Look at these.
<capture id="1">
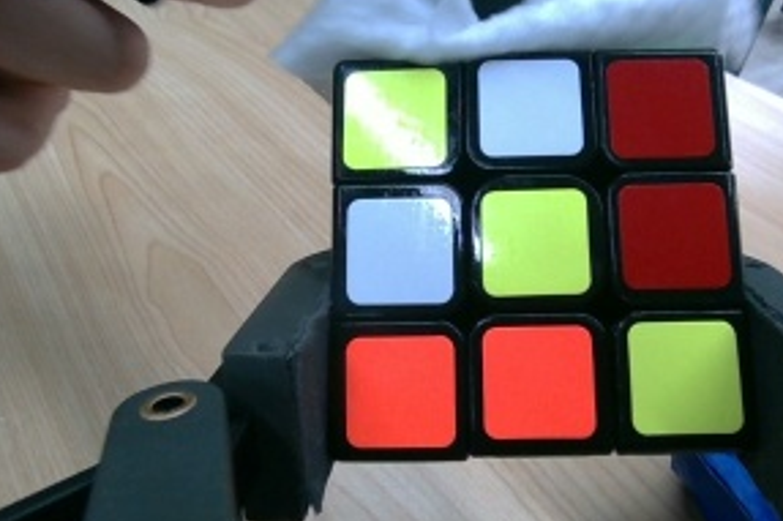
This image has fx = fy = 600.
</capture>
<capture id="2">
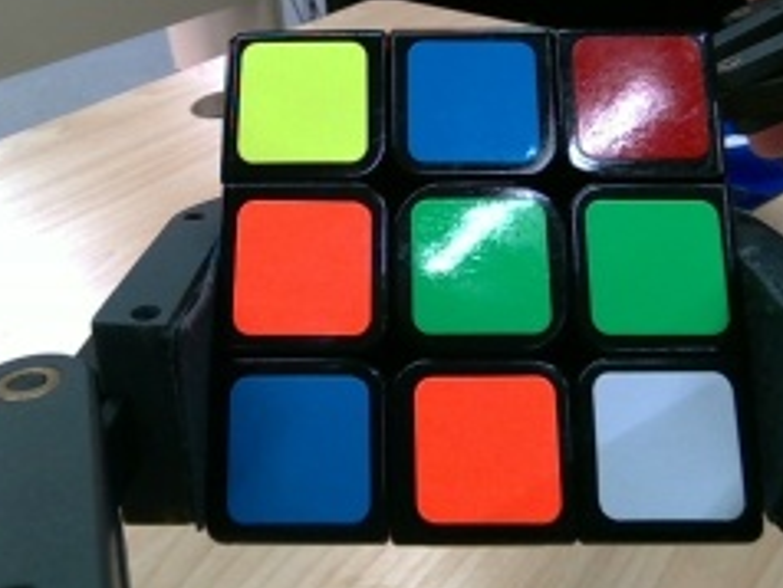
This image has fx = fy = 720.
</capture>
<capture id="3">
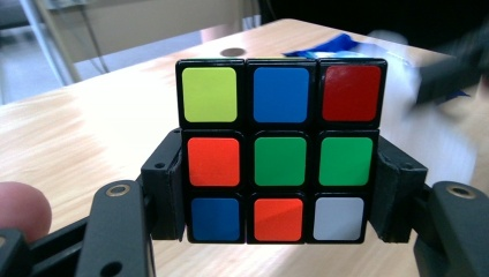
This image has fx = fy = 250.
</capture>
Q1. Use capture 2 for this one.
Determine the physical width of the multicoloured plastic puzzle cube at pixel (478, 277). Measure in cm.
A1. Roughly 6.2 cm

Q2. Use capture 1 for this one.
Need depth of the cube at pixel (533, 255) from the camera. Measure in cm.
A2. Roughly 8.3 cm

